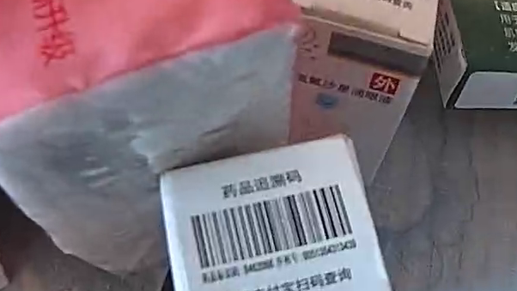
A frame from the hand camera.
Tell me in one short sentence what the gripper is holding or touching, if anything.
No gripper can be seen in the photo, so I can't tell whether it is holding or touching anything.

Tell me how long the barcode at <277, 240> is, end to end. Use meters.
About 0.021 m.

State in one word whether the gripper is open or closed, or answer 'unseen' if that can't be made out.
Unseen

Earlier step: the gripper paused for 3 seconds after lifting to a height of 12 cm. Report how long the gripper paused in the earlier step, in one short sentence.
The gripper paused for 3 seconds.

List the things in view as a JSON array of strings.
["white box with a barcode", "pink and white soft package", "pale box with a red square label", "dark green and white box", "grey wood-grain surface"]

